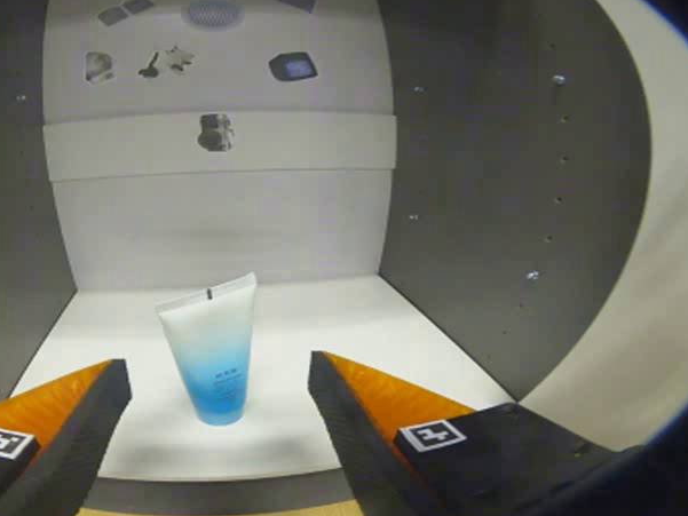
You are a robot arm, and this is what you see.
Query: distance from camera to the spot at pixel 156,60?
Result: around 11 inches
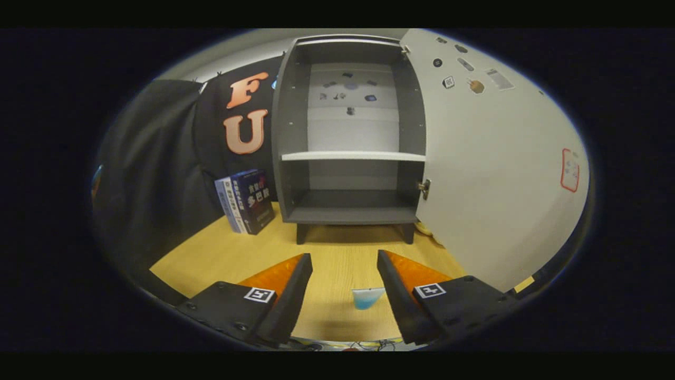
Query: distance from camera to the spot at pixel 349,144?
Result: around 28 inches
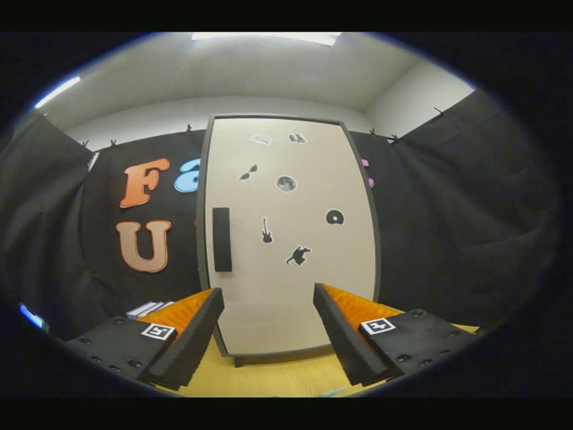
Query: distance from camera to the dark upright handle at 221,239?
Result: around 14 inches
